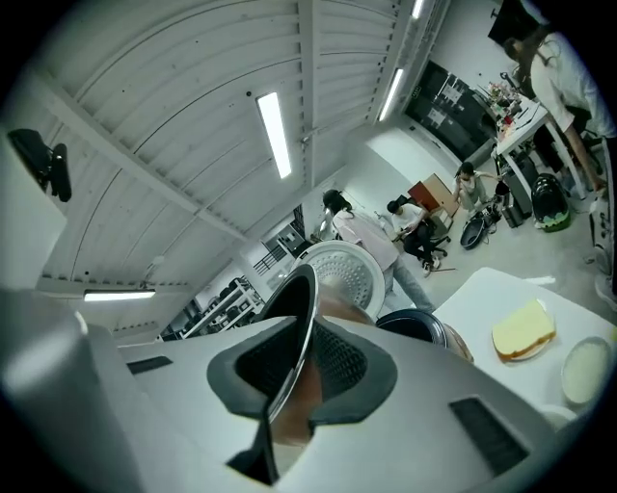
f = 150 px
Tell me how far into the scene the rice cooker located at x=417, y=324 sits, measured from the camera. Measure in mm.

231 millimeters

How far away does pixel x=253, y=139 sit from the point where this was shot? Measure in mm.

1601 millimeters

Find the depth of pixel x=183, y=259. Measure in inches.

91.0 inches

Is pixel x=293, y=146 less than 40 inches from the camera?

no

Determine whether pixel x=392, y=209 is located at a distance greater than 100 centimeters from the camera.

yes

